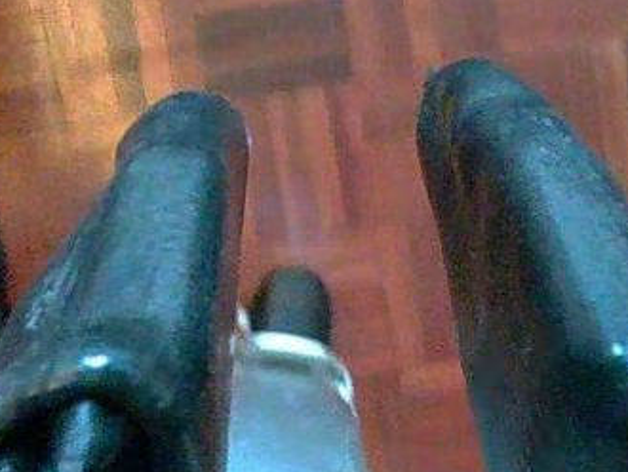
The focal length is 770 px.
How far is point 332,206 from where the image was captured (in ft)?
2.20

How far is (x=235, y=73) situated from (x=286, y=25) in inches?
2.38

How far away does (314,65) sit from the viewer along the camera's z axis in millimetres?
652

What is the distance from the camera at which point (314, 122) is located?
660 millimetres

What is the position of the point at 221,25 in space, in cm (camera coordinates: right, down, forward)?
(-8.1, -18.2, 64.6)

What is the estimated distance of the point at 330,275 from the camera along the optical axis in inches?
26.83

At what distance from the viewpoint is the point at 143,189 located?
66 millimetres

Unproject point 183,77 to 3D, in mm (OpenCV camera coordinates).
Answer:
(-115, -138, 653)

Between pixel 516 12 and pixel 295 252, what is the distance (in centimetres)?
28.6

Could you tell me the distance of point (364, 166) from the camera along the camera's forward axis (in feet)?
2.18

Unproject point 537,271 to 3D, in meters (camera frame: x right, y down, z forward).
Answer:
(0.018, 0.003, 0.062)

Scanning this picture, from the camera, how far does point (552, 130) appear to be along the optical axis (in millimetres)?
72

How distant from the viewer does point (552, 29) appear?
2.136 ft

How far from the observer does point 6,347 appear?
6.4 cm

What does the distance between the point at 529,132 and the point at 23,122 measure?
0.65m

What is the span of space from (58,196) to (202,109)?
62.7cm

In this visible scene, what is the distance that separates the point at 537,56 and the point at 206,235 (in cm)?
64.5
